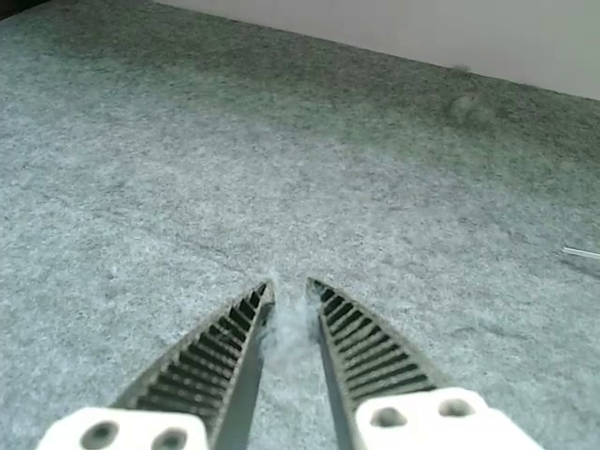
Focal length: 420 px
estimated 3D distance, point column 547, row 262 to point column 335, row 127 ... 0.179 meters.
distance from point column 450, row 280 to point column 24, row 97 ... 0.355 meters.
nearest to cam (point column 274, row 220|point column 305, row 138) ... Point column 274, row 220.
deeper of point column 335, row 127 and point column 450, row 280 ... Point column 335, row 127.
